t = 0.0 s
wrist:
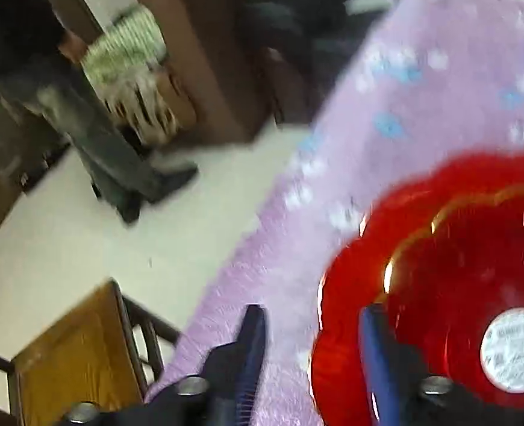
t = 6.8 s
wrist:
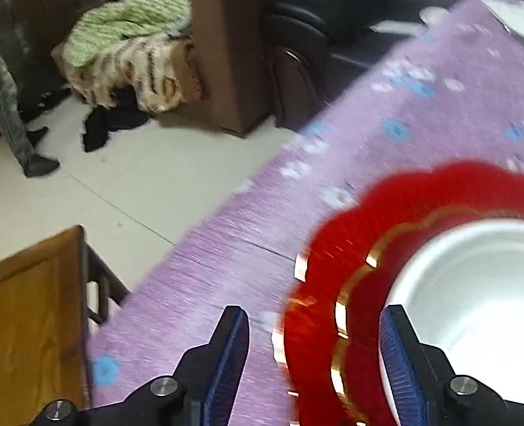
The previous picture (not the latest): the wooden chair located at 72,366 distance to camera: 0.60 metres.
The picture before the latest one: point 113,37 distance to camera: 1.73 metres.
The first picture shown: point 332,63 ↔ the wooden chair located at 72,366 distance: 1.14 metres.
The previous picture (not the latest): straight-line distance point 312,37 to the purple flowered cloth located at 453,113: 1.05 metres.
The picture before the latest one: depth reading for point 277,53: 1.28 metres.
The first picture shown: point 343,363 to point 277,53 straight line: 1.30 metres.
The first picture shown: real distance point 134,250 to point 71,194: 0.84 metres.
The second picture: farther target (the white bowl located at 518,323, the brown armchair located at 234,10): The brown armchair.
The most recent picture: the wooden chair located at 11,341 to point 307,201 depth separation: 0.29 metres.
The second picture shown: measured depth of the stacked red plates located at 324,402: 0.13 metres.
